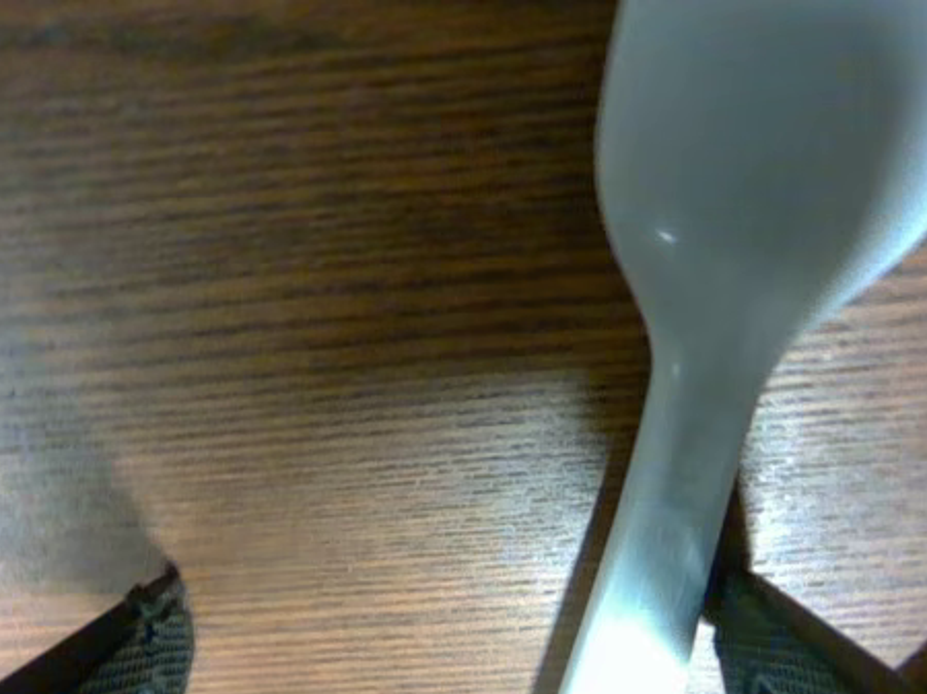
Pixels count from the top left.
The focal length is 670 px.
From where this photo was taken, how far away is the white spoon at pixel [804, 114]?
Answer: Somewhere near 5.7 centimeters.
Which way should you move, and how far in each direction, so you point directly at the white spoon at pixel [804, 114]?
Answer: Jog 3.2 centimeters right and 6.7 centimeters up.
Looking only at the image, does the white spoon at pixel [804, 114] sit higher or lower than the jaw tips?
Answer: In the image, the white spoon at pixel [804, 114] appears higher than the jaw tips.
